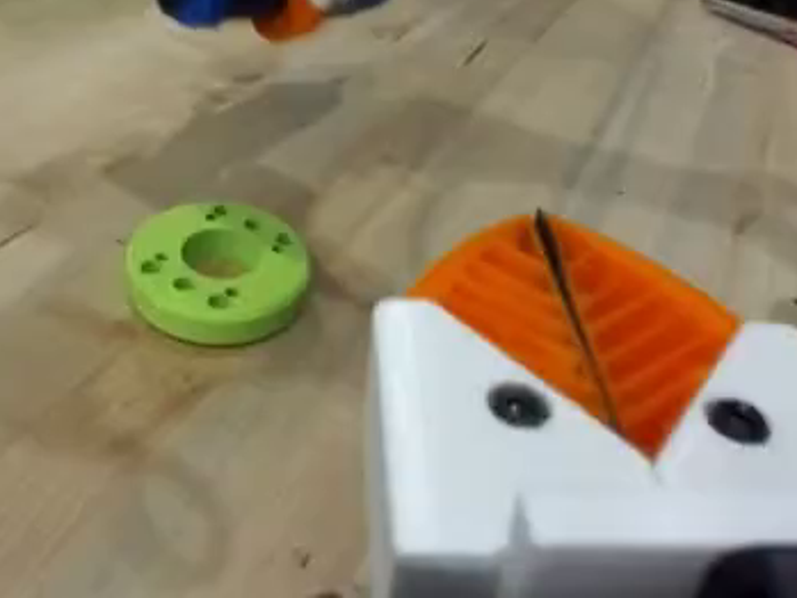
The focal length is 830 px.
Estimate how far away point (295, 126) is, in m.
0.554
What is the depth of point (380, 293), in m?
0.430
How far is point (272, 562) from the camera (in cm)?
30.3
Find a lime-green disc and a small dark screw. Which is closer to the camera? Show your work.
Lime-green disc: pixel (218, 270), depth ≈ 41.9 cm
Small dark screw: pixel (517, 405), depth ≈ 11.8 cm
Comparison: 11.8 < 41.9
Closer: small dark screw
